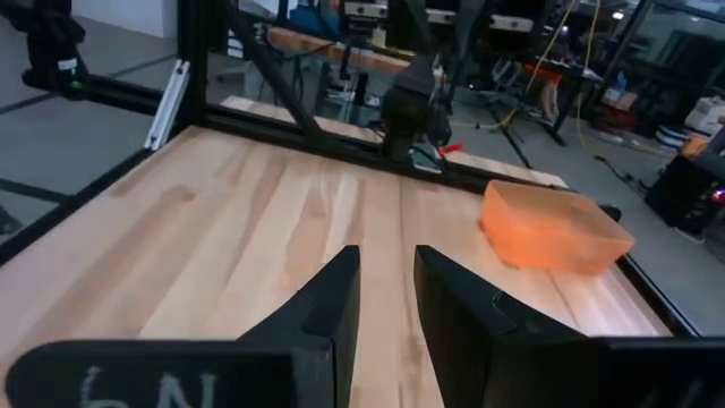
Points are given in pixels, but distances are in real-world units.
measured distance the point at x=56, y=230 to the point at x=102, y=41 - 390.0 cm.
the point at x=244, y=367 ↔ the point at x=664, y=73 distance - 585.0 cm.
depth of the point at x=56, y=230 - 36.8 cm.
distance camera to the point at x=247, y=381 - 3.5 cm.
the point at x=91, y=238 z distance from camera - 37.2 cm.
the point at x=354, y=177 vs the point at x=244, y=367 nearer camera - The point at x=244, y=367.
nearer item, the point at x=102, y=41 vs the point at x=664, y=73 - The point at x=102, y=41.
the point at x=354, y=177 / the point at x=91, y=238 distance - 37.1 cm.
